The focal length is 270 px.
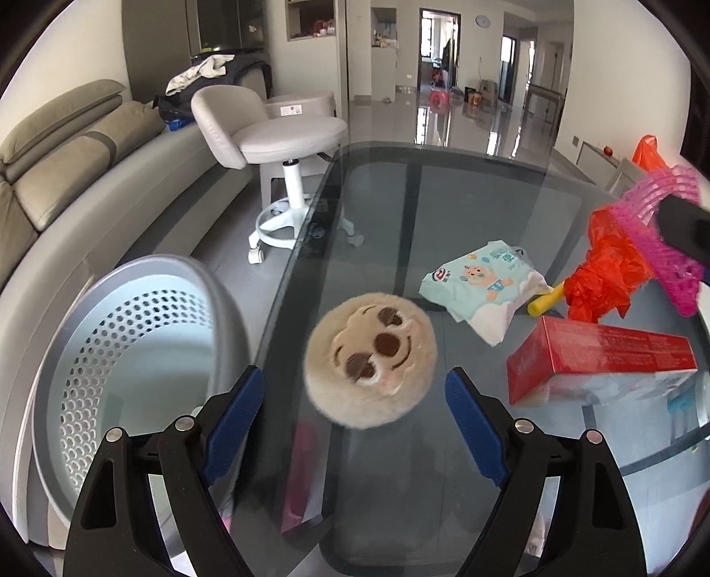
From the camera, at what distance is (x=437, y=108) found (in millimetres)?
3093

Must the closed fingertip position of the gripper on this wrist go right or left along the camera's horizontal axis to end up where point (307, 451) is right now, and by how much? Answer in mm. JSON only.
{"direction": "left", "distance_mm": 27}

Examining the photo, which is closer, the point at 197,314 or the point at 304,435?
the point at 304,435

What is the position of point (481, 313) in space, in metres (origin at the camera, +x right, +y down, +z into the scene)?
(0.076, 0.009, 0.151)

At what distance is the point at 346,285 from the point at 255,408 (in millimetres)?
135

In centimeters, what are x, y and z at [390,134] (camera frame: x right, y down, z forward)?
(31.2, -143.0, 206.0)

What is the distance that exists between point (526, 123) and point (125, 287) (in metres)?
5.20

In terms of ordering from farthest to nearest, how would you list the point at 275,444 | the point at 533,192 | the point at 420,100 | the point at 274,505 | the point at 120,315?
the point at 420,100 → the point at 533,192 → the point at 120,315 → the point at 275,444 → the point at 274,505

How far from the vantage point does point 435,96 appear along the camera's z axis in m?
3.20

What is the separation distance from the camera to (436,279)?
181 mm

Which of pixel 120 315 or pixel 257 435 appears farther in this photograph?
pixel 120 315

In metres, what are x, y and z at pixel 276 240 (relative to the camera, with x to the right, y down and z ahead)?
(-0.233, -0.169, 0.769)

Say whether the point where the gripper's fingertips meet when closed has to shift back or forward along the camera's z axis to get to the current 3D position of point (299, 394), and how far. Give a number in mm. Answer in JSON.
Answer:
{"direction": "forward", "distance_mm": 28}

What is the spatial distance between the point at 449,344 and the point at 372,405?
0.297 ft

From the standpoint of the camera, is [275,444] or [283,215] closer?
[275,444]

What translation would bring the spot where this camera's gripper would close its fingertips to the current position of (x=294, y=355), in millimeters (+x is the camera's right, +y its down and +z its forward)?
(-40, 4, 45)

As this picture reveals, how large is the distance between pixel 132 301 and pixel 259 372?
23.1 cm

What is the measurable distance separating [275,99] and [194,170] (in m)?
0.51

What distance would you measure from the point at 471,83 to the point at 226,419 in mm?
5787

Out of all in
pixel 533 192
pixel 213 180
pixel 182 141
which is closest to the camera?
pixel 533 192

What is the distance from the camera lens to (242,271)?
0.83 meters

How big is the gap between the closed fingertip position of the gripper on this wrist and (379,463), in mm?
59

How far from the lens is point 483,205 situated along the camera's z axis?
1.046ft

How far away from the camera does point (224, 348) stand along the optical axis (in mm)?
138

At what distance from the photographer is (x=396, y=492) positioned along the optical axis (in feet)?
0.39

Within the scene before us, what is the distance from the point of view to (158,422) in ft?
0.92

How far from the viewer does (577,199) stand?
1.229ft
